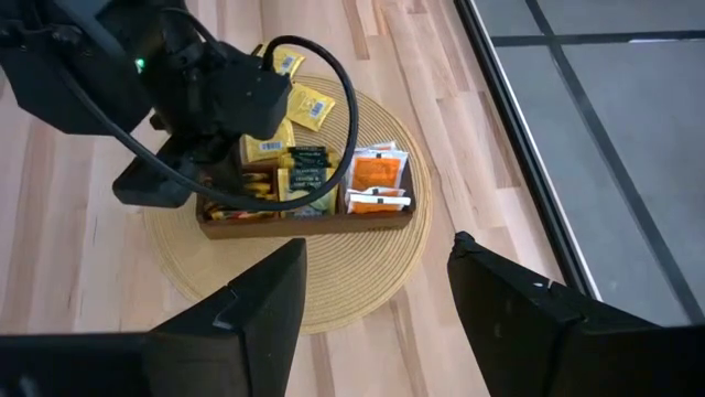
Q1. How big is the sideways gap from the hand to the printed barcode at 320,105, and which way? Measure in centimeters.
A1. Estimate: 5.5 centimeters to the left.

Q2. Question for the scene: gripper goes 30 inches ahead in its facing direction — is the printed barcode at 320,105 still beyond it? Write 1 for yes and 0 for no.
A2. 0

